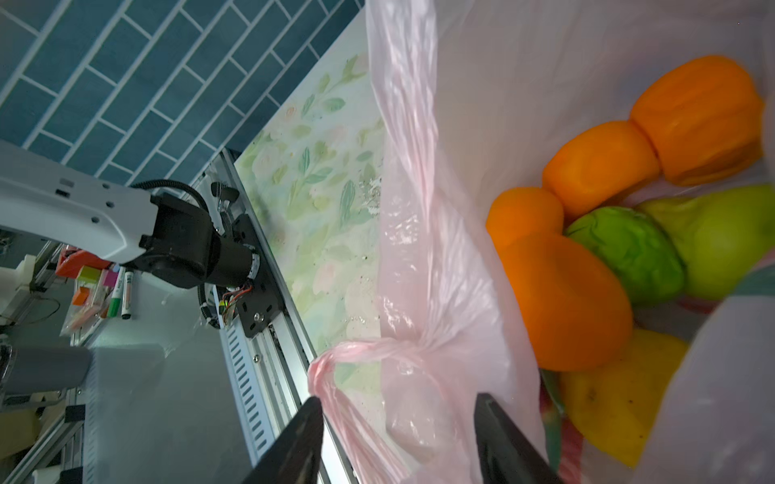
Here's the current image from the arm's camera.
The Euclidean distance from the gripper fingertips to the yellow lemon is 14.0 centimetres.
